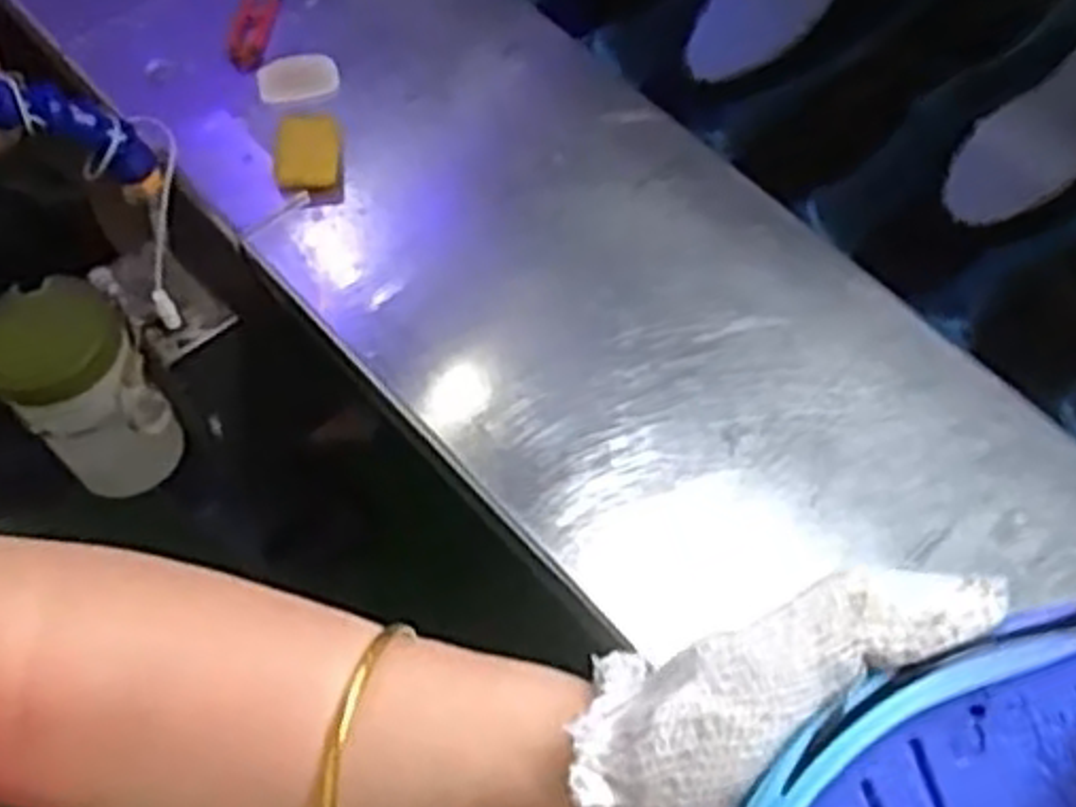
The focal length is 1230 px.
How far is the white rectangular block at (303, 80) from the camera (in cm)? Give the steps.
Edge pixels: (256, 86), (339, 73)
Physical span ≈ 5.0 cm
Span in pixels = √((339 − 256)² + (86 − 73)²) = 84 px
Depth = focal length × physical span / span in pixels = 1230 × 5.0 / 84 = 73.2 cm
